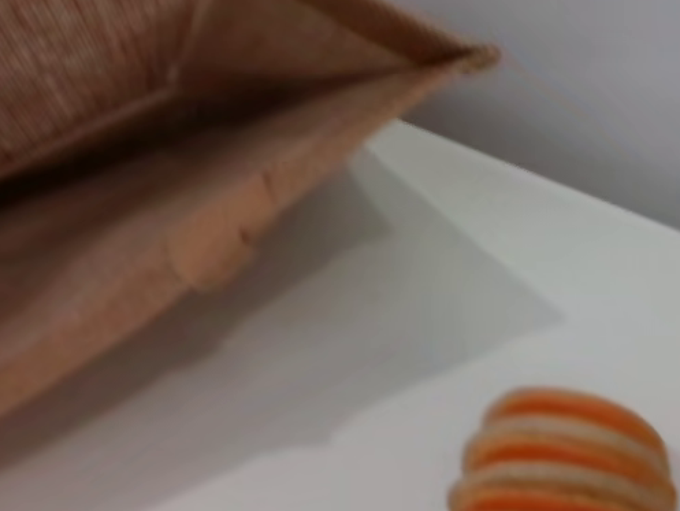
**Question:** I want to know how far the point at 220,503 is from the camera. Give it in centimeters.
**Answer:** about 28.7 cm

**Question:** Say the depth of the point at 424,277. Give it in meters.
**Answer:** about 0.372 m

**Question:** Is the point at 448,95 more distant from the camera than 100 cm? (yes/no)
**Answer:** no

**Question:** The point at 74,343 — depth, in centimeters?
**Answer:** about 29.3 cm

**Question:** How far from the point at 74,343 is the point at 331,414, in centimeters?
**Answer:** about 9.6 cm

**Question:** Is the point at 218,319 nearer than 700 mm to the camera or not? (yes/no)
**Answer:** yes

